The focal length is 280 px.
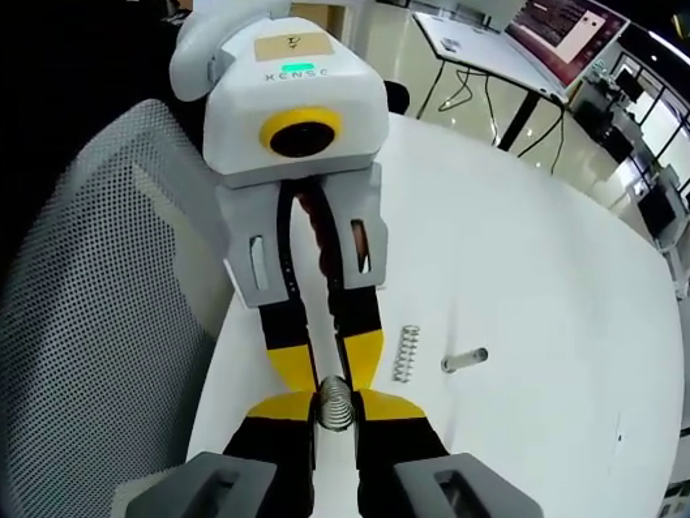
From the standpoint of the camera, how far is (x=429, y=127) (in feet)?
1.39

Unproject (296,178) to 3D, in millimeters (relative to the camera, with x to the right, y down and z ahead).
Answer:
(-23, -39, 128)

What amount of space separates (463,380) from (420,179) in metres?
0.25

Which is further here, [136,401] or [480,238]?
[480,238]

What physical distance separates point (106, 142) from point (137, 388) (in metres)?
0.19

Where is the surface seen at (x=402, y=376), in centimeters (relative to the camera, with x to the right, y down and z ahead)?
(5.1, 10.2, 22.3)

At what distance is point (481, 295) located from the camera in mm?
277

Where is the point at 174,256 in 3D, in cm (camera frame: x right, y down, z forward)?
(-14.8, -0.4, 20.8)

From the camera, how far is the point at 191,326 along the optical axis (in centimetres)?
23.1

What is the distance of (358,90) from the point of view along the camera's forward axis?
7.8 cm

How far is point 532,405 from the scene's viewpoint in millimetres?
220

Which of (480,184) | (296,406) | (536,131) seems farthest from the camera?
(536,131)

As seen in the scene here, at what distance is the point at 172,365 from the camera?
0.20m

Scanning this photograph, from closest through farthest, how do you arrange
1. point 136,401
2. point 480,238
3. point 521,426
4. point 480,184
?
1. point 136,401
2. point 521,426
3. point 480,238
4. point 480,184

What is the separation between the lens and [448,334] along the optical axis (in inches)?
9.88

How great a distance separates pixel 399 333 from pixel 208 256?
200 mm

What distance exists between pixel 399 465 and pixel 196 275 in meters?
0.24

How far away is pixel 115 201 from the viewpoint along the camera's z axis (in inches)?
5.59

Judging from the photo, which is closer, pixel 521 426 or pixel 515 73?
pixel 521 426

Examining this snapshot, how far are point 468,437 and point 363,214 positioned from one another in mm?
228

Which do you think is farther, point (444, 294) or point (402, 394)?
point (444, 294)

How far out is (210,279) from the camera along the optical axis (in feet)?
0.84

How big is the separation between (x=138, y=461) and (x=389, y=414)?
0.24 meters
